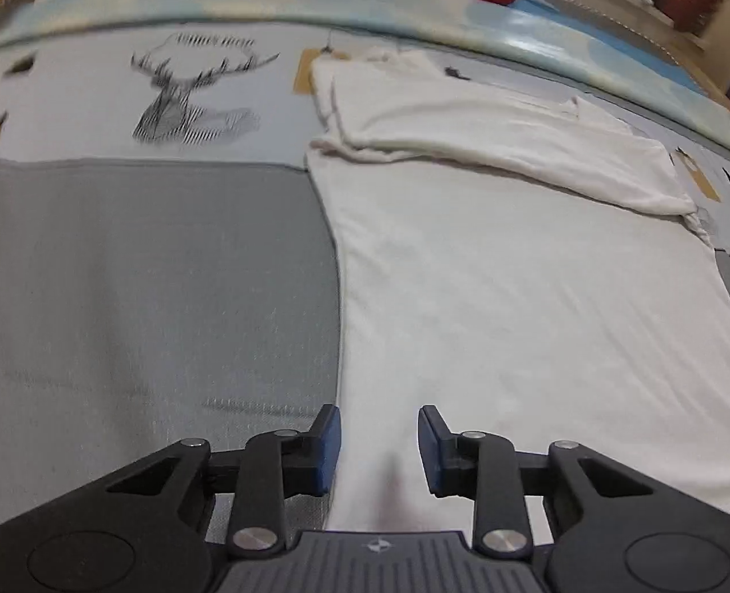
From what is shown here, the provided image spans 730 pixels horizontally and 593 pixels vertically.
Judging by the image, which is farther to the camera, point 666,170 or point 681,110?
point 681,110

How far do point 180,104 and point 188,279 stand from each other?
0.221m

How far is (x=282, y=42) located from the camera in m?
0.472

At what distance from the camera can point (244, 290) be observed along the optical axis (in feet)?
0.877

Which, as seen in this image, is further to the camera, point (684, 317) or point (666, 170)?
point (666, 170)

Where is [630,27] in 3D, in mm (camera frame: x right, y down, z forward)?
(942, -993, 1082)

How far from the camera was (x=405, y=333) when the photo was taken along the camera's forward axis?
26.6cm

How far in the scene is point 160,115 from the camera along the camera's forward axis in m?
0.356

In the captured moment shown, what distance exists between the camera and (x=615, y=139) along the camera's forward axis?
47.4 centimetres

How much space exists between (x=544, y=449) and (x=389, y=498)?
104 millimetres

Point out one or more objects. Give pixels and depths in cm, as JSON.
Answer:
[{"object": "grey bedcover", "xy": [126, 285], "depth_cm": 25.3}, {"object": "white T-shirt", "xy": [538, 296], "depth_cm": 30.5}]

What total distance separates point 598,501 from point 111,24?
75.0 centimetres

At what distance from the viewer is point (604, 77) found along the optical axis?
60.9cm

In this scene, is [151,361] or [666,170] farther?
[666,170]

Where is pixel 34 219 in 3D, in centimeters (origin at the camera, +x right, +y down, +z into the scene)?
(-27.2, -6.5, 26.6)

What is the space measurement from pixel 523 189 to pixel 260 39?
38.0 centimetres

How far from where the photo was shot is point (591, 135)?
1.519ft

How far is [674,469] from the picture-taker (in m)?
0.238
